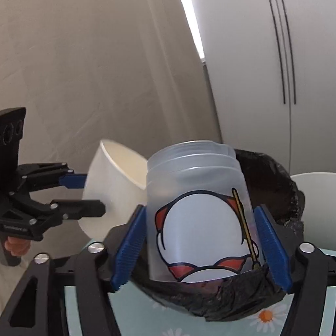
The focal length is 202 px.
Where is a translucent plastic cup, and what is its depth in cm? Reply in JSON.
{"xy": [199, 201], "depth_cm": 9.3}
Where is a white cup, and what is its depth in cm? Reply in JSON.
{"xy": [107, 182], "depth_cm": 17.0}
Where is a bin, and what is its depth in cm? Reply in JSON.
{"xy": [268, 169], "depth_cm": 27.5}
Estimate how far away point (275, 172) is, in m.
0.258
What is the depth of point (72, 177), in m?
0.204
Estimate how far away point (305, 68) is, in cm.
87.8
